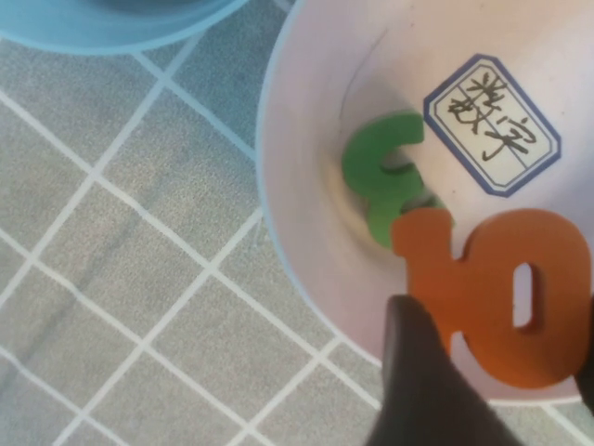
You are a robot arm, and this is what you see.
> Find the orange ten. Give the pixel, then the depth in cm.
<501, 296>, 11.4 centimetres
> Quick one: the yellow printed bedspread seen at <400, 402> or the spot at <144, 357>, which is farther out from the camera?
I'd need a view that shows the yellow printed bedspread, and this one doesn't.
